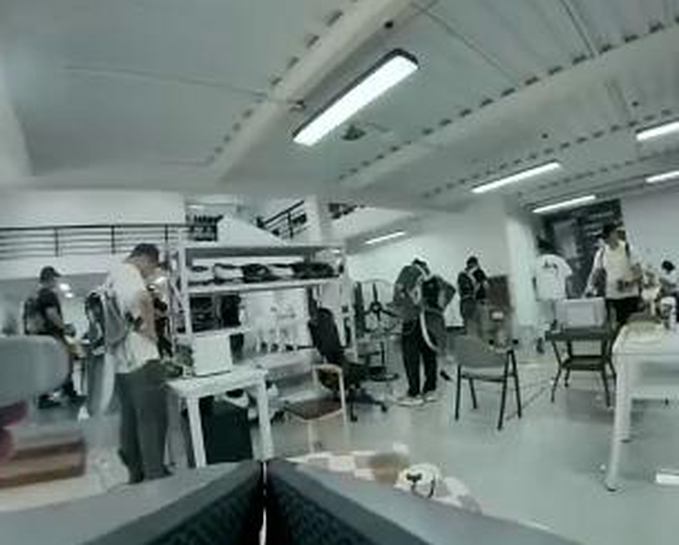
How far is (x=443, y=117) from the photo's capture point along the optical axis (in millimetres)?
3370

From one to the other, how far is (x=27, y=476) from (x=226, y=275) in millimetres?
2498

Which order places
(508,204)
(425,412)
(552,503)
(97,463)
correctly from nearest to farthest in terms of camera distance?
1. (552,503)
2. (97,463)
3. (425,412)
4. (508,204)

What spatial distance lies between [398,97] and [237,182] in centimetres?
208.2

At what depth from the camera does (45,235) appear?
5.915 m

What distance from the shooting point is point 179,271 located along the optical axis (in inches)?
109.79

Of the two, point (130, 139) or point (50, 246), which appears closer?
point (130, 139)

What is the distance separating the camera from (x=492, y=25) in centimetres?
207.4

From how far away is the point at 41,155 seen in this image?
7.606 feet

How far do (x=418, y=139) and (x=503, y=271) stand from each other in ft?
8.285

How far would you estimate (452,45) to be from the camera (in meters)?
2.272

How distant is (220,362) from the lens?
219.6 cm

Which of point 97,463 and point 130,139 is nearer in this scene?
point 97,463

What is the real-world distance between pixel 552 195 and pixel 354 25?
5108 mm

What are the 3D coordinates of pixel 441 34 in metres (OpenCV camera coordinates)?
(0.771, -1.662, 2.137)

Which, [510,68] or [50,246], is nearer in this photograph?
[510,68]

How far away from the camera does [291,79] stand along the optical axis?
7.447 ft

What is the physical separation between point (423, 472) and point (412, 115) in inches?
131.80

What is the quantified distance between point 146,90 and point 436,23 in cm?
209.9

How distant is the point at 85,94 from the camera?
185.5 cm

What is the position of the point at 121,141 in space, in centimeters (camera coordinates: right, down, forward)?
(-195.4, -124.9, 258.5)

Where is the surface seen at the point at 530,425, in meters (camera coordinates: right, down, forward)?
(1.624, 1.229, 2.560)

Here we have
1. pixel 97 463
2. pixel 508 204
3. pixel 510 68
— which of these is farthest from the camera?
pixel 508 204
